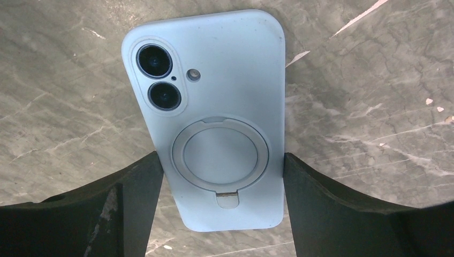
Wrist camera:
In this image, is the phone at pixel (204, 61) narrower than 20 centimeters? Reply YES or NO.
YES
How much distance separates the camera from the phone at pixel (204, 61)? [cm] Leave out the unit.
10.9
